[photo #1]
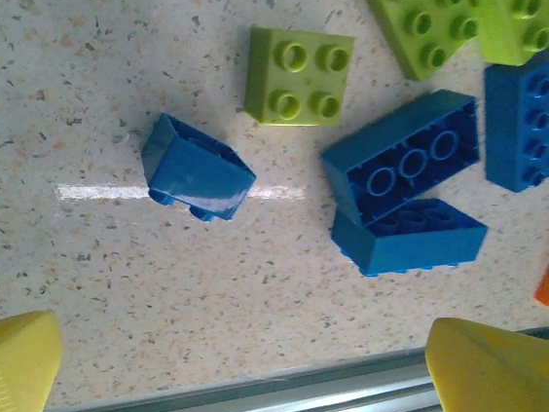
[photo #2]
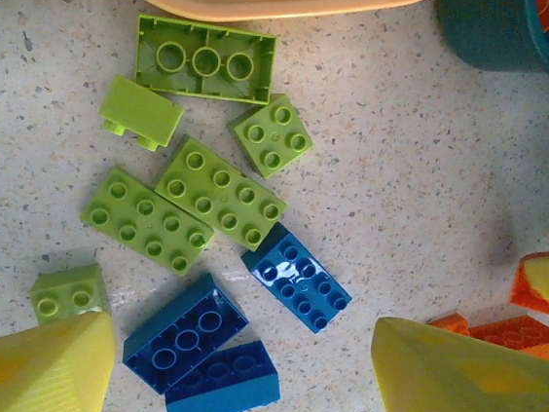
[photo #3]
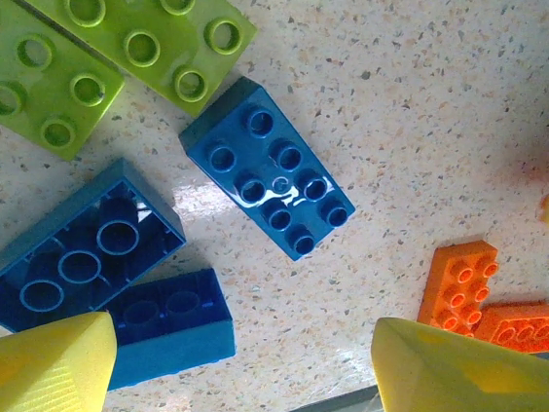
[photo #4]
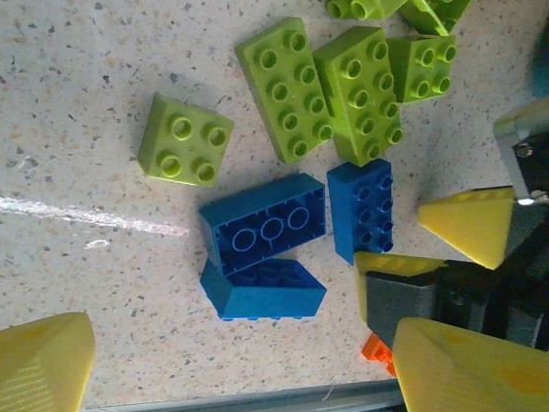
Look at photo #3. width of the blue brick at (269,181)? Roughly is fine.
approximately 31 millimetres

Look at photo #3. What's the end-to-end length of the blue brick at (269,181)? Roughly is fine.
approximately 65 millimetres

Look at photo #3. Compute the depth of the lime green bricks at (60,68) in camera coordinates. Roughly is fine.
approximately 105 millimetres

